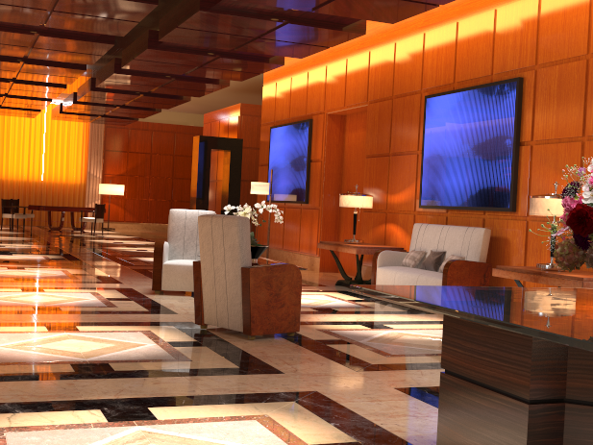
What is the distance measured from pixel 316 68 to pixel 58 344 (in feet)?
31.0

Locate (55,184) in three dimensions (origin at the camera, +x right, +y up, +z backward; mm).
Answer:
(-7984, 1274, -28322)

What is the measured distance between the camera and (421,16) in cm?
1131

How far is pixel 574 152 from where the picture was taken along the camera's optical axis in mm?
8333

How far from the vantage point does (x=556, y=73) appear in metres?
8.63

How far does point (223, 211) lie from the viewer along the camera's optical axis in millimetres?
18852

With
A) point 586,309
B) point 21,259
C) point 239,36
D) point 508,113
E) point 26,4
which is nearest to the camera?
point 586,309

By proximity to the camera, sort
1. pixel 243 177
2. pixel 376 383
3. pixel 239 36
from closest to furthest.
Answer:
pixel 376 383 → pixel 239 36 → pixel 243 177

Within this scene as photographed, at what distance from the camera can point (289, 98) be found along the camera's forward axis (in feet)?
51.4

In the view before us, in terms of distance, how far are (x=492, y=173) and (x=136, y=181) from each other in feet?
70.0

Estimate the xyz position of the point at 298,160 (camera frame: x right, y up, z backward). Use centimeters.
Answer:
(4, 110, -1499)

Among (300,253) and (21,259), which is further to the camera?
(300,253)

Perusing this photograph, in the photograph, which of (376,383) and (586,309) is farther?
(376,383)

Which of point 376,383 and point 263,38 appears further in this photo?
point 263,38

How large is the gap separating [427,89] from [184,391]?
726 centimetres

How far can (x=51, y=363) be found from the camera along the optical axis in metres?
5.34

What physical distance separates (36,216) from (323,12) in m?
20.6

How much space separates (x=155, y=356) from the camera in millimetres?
5782

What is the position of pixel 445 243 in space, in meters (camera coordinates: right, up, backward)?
(1.74, -0.25, -9.91)

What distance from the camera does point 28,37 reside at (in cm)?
1217

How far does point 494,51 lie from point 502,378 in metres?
7.56

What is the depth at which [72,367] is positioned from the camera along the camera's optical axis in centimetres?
526

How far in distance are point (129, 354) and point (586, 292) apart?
3.24m
